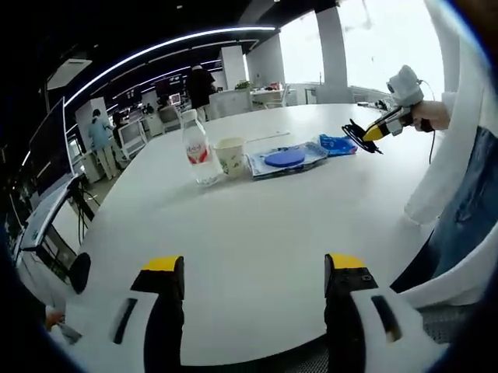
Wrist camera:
width check, the paper cup vs 7.9 cm: is it wider
A. No
B. Yes
A. No

What would the paper cup measure tip to tip?
A. 29.9 cm
B. 17.0 cm
C. 9.6 cm
C. 9.6 cm

